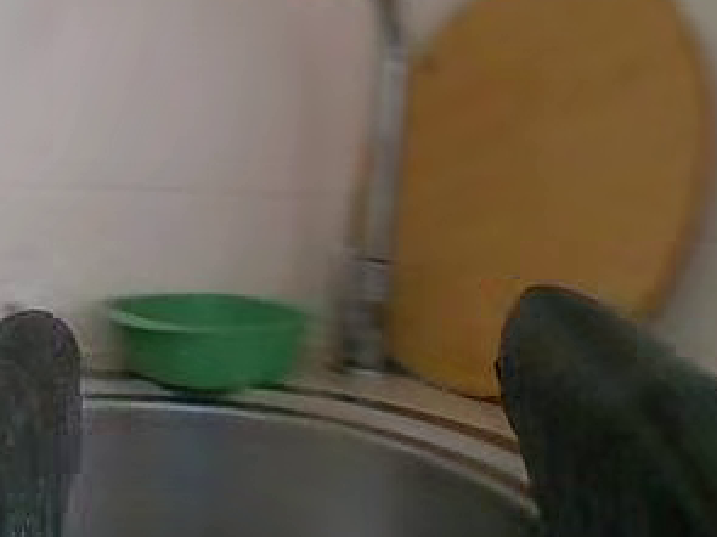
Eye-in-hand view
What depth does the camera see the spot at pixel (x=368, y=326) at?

The spot at pixel (x=368, y=326) sits 27.6 inches from the camera.

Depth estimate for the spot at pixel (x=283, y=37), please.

The range from the camera to the spot at pixel (x=283, y=37) is 29.5 inches.

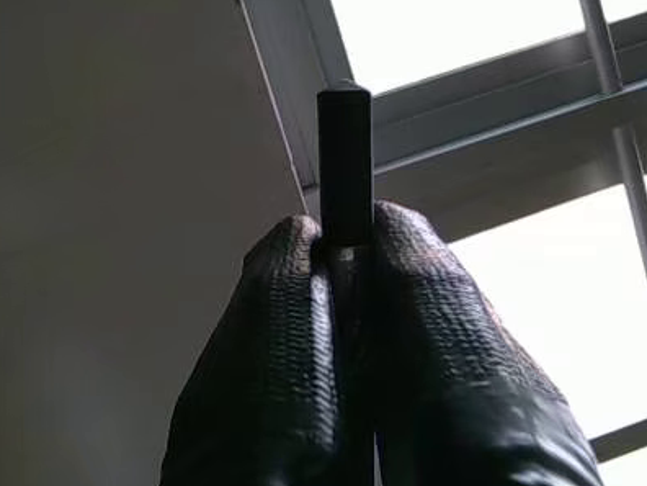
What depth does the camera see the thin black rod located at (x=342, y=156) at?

The thin black rod located at (x=342, y=156) sits 3.1 inches from the camera.

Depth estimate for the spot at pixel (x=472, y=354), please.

The range from the camera to the spot at pixel (x=472, y=354) is 2.5 inches.

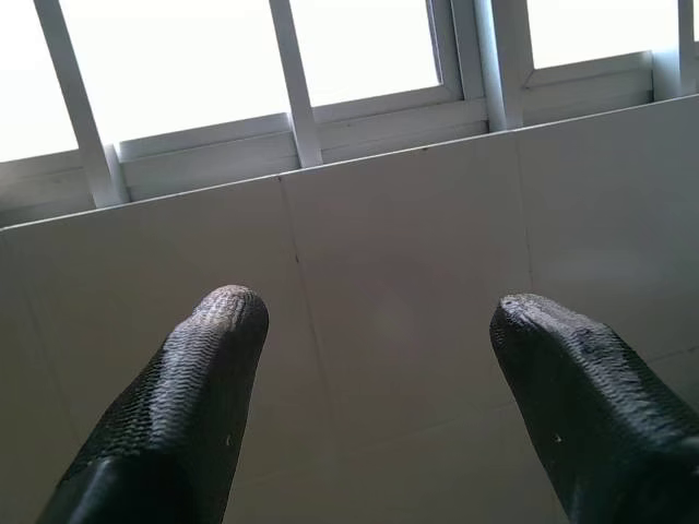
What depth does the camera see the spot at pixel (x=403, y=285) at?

The spot at pixel (x=403, y=285) sits 14.4 inches from the camera.

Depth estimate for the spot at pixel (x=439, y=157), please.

The range from the camera to the spot at pixel (x=439, y=157) is 13.9 inches.

